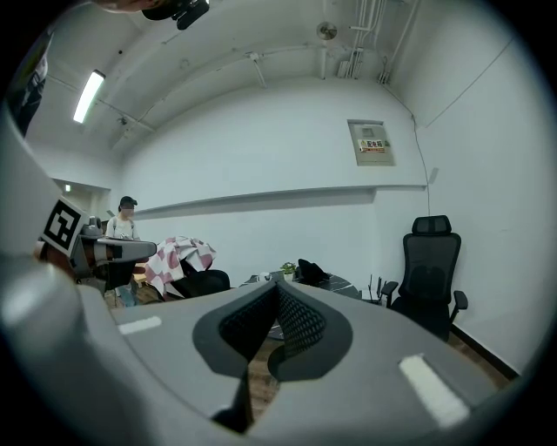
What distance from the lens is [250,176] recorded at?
122.9cm

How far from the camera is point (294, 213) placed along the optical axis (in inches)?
51.42

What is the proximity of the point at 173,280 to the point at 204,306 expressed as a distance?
60.3cm

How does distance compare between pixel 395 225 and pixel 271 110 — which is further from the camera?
pixel 271 110

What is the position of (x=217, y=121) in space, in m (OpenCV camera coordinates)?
(-0.785, -1.235, 1.333)

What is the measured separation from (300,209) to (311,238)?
0.304 meters

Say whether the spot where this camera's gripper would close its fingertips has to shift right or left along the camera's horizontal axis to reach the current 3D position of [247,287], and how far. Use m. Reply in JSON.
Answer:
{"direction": "left", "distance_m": 0.018}

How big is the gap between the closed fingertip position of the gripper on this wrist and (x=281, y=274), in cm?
106.1

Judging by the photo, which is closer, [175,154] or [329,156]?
[329,156]

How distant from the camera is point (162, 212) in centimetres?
162.6

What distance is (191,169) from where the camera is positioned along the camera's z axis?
136.8 cm

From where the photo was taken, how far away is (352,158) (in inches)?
42.19

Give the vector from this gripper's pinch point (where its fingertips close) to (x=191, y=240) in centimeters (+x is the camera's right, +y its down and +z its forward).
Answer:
(-44.5, 5.4, 48.6)

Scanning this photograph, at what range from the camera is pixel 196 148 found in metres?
1.372

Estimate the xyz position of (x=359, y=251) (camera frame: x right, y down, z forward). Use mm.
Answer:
(810, 318, 1190)

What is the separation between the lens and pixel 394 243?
1.040 meters

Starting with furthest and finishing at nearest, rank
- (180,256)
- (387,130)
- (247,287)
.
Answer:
(387,130)
(180,256)
(247,287)

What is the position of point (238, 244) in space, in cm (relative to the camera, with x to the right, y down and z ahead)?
(-46.0, 27.1, 140.2)

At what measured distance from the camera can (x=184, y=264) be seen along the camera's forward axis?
0.546 metres

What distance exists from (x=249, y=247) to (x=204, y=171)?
1.012 meters

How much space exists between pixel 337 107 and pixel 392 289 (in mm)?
1771

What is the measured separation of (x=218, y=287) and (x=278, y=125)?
149.8cm

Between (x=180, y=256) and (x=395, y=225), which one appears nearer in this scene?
(x=180, y=256)

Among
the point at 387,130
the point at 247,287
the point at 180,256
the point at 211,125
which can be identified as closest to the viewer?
the point at 247,287

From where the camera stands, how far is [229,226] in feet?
4.665

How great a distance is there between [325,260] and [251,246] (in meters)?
0.771

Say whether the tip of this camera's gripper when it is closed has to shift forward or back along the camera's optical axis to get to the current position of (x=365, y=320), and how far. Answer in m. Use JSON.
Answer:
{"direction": "back", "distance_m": 0.055}
